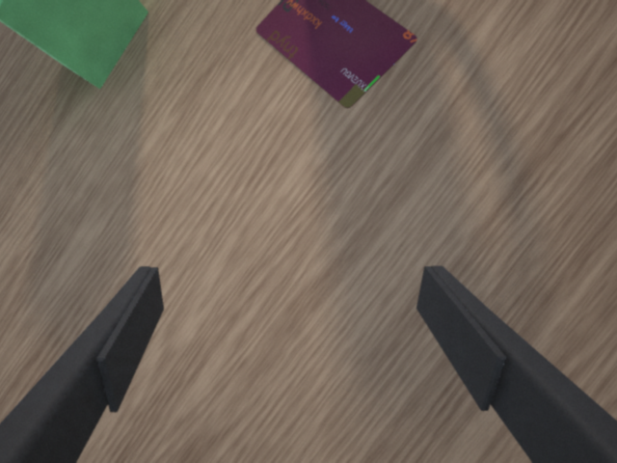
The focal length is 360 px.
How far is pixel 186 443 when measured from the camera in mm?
197

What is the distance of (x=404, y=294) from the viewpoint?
0.614ft

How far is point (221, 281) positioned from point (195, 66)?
0.477 ft

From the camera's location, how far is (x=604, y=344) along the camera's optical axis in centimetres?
16.9

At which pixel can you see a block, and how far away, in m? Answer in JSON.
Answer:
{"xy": [73, 30], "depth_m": 0.210}

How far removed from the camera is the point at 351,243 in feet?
0.643

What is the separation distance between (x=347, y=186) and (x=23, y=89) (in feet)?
0.895

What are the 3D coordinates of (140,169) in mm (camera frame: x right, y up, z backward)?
(-114, 42, -230)

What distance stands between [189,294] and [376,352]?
0.111m

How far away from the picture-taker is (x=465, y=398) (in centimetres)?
17.5

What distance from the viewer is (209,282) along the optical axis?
8.21 inches

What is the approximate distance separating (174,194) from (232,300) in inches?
3.10

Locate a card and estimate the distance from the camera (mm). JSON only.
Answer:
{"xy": [336, 42], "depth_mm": 214}

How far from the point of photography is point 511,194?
18.5 centimetres

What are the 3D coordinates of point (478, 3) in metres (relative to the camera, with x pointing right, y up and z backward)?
(0.090, 0.122, -0.202)

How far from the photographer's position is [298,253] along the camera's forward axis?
201 millimetres
